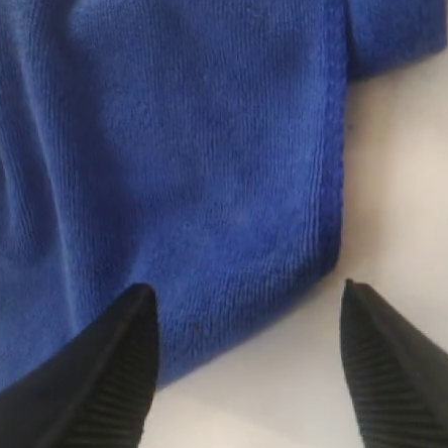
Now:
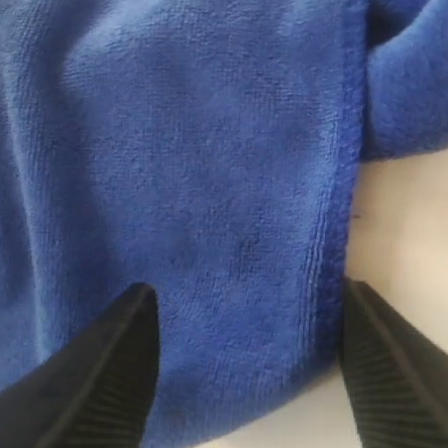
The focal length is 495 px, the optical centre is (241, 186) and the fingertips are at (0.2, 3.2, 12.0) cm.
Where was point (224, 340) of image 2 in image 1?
[233, 256]
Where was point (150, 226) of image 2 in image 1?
[160, 164]
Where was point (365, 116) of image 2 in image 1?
[348, 32]
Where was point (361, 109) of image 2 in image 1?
[344, 26]
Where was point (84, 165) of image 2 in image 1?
[95, 113]
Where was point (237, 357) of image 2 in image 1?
[245, 267]
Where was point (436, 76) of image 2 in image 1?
out of view
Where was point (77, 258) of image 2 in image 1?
[96, 202]
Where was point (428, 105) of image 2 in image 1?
[402, 10]
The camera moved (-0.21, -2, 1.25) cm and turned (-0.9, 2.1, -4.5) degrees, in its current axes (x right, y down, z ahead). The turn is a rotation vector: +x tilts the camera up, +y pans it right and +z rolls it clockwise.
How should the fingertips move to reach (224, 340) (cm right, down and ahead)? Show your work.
In image 1: (233, 256)
Lens distortion: small
With the camera's turn undone = (233, 256) rotated by (0.9, -2.1, 4.5) degrees = (210, 247)
Parallax in y = 247 - 340 = -93 px
Pixels from centre = 247 - 186 = 61 px
Depth = (focal length * move down - pixels from centre * move ahead) / parallax = (495 * (-2) - 61 * 1.25) / (-93) = (-990 - 76.25) / (-93) = -1066.25 / (-93) = 11.5 cm
Right of the camera = (x - centre x) * depth / focal length = (224 - 241) * 11.5 / 495 = -0.4 cm
Down from the camera = (y - centre y) * depth / focal length = (340 - 186) * 11.5 / 495 = 3.6 cm
From the fingertips = (right, down, depth) - fingertips = (-0.4, 3.6, 11.5) - (0.2, 3.2, 12.0) = (-0.6, 0.4, -0.5) cm
Between the fingers? yes
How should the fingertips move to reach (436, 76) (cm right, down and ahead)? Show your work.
In image 1: out of view, so can't triangulate
Estimated depth ~ 10.3 cm
Right of the camera = (x - centre x) * depth / focal length = (436 - 241) * 10.3 / 495 = 4.1 cm
Down from the camera = (y - centre y) * depth / focal length = (76 - 186) * 10.3 / 495 = -2.3 cm
From the fingertips = (right, down, depth) - fingertips = (4.1, -2.3, 10.3) - (0.2, 3.2, 12.0) = (3.9, -5.5, -1.7) cm
Between the fingers? no
